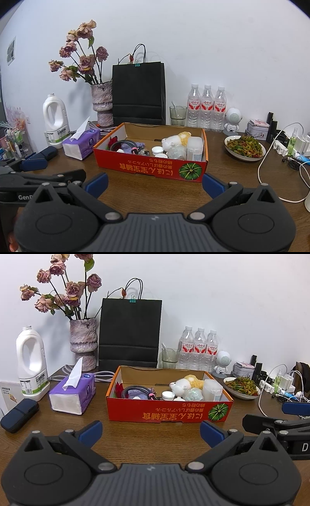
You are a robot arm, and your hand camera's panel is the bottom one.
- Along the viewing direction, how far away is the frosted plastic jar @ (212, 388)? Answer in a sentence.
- The scene depth at the frosted plastic jar @ (212, 388) is 16.5 inches.
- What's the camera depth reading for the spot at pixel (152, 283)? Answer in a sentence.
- From where the picture was taken, the spot at pixel (152, 283) is about 24.4 inches away.
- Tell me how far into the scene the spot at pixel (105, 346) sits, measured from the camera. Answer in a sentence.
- The distance from the camera to the spot at pixel (105, 346) is 24.1 inches.
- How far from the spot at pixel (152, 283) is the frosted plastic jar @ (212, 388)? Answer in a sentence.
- Measured point to point, the frosted plastic jar @ (212, 388) and the spot at pixel (152, 283) are 21.4 inches apart.
